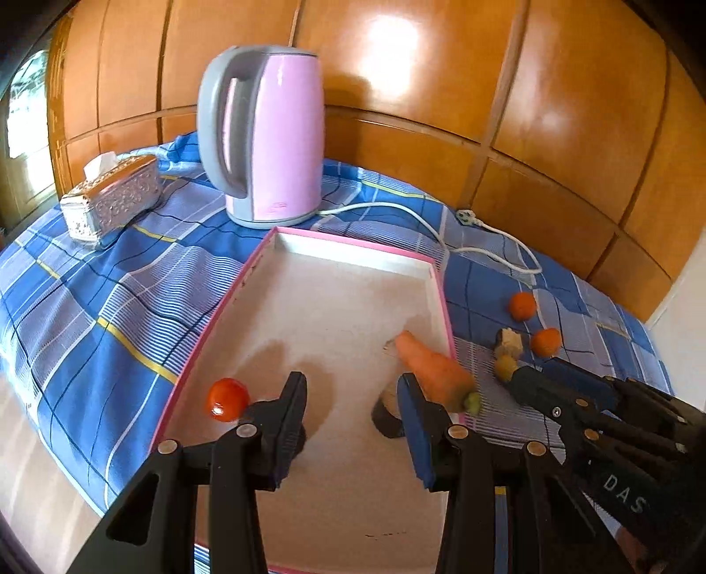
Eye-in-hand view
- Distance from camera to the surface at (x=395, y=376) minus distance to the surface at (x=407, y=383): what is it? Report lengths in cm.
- about 10.6 centimetres
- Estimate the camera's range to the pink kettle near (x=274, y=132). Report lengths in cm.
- about 25.2 centimetres
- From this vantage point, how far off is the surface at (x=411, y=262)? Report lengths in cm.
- about 29.8 centimetres
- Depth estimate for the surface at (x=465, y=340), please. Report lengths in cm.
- about 26.4 centimetres
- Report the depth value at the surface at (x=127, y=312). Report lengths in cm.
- about 19.9 centimetres
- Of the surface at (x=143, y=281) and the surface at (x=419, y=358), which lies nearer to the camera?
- the surface at (x=419, y=358)
